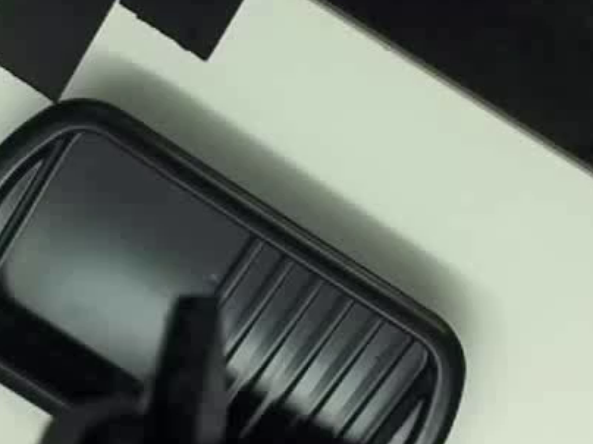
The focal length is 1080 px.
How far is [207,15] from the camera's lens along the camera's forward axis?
1.655 feet

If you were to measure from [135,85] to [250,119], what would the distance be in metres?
0.06

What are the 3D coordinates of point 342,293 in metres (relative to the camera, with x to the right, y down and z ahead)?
(0.023, 0.035, 0.531)

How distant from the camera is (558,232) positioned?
51.6 centimetres

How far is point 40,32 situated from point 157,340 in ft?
0.54

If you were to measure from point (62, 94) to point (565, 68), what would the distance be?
89.3 cm

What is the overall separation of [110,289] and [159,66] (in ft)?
0.39

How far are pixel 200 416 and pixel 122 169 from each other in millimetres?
410

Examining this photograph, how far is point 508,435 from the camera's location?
0.55 metres

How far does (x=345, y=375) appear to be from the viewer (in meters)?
0.54

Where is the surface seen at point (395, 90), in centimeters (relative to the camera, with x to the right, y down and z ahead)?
(4.7, -6.2, 50.5)

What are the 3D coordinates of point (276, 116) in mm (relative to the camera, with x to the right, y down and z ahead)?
(-10, -51, 515)

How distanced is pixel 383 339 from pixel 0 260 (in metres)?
0.20

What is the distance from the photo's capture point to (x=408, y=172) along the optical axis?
0.52 m

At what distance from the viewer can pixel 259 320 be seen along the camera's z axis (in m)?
0.54

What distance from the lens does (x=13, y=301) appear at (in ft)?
1.83

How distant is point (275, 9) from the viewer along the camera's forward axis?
0.50 meters

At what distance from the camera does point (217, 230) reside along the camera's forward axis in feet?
1.75
